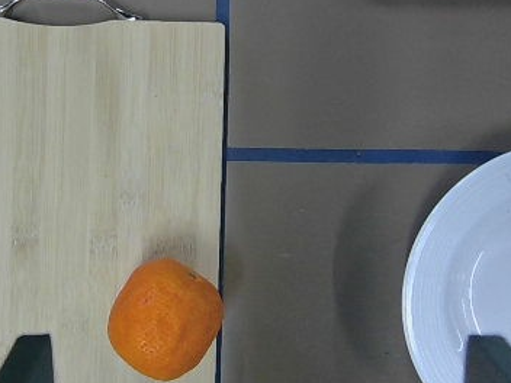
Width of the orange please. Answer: 68 millimeters
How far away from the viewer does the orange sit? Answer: 426 millimeters
